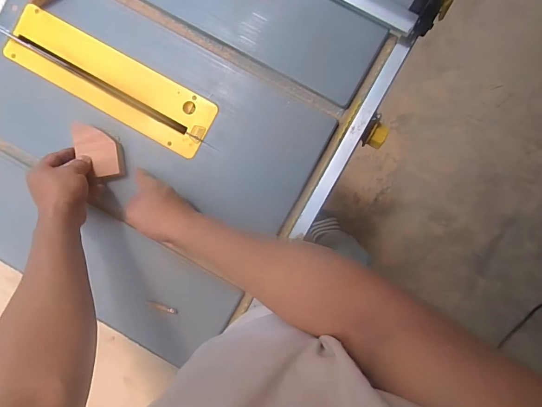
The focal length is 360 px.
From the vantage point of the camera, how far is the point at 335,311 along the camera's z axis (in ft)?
1.12

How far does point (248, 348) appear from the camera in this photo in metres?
0.35

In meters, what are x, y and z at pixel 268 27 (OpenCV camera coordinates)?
(-0.004, -0.275, 0.560)

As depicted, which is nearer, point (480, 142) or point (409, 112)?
point (480, 142)

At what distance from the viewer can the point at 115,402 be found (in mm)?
543

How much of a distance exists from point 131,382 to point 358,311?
16.69 inches

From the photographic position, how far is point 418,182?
130.4 centimetres

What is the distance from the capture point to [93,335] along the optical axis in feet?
1.31

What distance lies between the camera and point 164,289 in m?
0.56

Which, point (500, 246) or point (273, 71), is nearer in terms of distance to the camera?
point (273, 71)

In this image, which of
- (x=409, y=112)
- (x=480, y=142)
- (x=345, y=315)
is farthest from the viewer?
(x=409, y=112)

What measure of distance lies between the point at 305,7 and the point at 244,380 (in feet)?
1.73

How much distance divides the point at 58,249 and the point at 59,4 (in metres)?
0.41

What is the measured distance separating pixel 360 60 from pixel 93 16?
16.98 inches

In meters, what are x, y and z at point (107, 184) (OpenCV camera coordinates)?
(-0.255, -0.030, 0.559)

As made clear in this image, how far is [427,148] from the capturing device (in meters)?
1.32

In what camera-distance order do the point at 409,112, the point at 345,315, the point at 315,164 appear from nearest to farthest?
the point at 345,315 < the point at 315,164 < the point at 409,112

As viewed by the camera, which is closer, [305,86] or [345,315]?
[345,315]

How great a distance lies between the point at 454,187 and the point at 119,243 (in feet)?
3.71

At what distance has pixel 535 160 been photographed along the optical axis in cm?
128.7

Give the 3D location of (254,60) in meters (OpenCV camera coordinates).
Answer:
(-0.026, -0.225, 0.566)

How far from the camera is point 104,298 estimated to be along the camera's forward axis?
0.57 meters

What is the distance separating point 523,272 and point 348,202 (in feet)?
2.02
